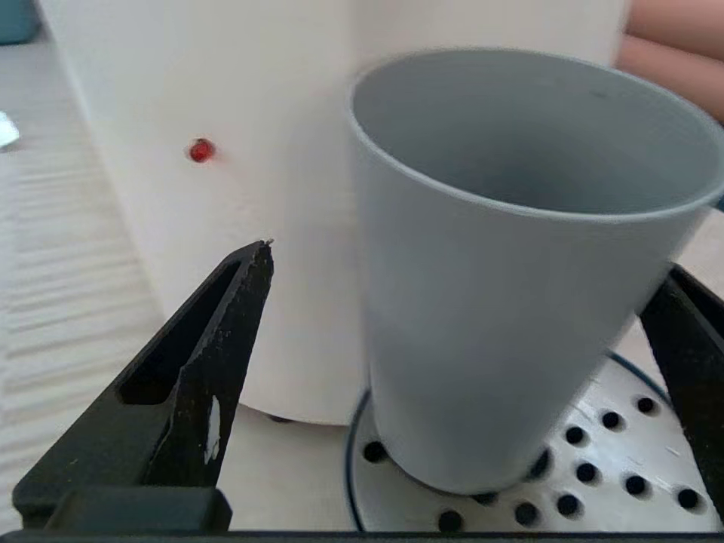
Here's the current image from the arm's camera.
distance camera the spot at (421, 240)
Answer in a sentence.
The estimated depth of the spot at (421, 240) from the camera is 8.3 centimetres.
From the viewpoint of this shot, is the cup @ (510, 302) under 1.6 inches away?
No
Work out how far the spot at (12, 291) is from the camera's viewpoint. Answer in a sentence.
The range from the camera to the spot at (12, 291) is 29.7 centimetres.
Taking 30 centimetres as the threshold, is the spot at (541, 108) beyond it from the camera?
No
